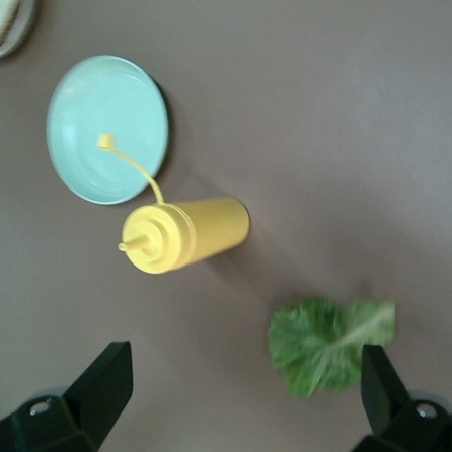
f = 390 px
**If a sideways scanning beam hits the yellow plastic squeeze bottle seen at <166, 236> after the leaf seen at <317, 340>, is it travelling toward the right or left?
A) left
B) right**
A) left

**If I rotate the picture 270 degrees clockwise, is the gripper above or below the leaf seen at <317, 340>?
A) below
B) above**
A) below

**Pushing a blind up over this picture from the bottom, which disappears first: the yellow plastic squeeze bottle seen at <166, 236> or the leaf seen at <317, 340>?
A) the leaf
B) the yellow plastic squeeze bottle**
A) the leaf

